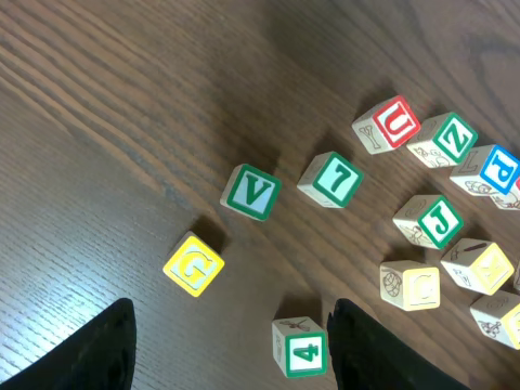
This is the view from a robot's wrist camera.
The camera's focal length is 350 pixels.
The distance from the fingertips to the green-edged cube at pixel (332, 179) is 17 centimetres.
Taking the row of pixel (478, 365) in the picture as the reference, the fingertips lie above it.
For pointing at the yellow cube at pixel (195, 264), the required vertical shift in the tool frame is down.
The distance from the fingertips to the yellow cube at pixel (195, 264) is 14 centimetres.
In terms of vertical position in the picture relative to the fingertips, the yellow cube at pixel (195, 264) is further up.
